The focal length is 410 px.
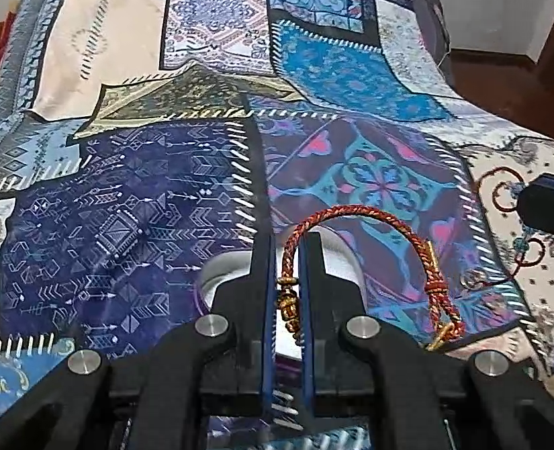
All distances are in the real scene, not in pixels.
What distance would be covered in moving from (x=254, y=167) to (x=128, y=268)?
124mm

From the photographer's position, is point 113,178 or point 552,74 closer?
point 113,178

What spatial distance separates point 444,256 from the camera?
1.024ft

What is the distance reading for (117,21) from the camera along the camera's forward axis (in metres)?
0.520

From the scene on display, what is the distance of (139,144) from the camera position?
310 mm

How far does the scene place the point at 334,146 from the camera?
341 millimetres

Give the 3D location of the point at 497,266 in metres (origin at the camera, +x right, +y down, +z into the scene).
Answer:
(0.190, 0.044, 0.324)

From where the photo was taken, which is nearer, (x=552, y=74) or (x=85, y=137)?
(x=85, y=137)

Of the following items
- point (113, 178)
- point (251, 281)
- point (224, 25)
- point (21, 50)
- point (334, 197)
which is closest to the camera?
point (251, 281)

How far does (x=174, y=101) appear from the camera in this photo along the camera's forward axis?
410 mm

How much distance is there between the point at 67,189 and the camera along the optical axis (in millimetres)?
299

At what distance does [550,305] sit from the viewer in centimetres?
29.5

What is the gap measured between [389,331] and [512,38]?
7.735ft

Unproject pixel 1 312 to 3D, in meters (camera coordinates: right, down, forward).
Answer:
(-0.194, 0.073, 0.244)

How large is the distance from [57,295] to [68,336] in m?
0.029

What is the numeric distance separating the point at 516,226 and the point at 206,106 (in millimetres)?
313

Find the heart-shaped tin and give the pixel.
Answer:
(342, 266)

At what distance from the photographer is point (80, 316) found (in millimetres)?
233
